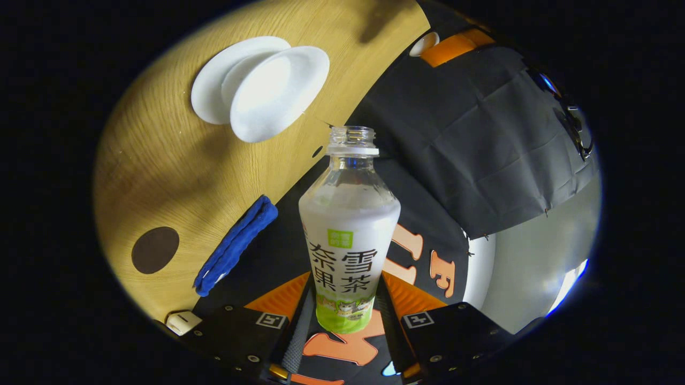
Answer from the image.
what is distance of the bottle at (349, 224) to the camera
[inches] About 2.8in.
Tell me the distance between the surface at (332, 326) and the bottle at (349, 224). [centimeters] About 12.6cm.
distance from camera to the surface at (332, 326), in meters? About 0.111m.
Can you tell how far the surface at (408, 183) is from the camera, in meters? About 0.803m.
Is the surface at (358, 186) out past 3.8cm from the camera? Yep.
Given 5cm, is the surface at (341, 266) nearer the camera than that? Nope.
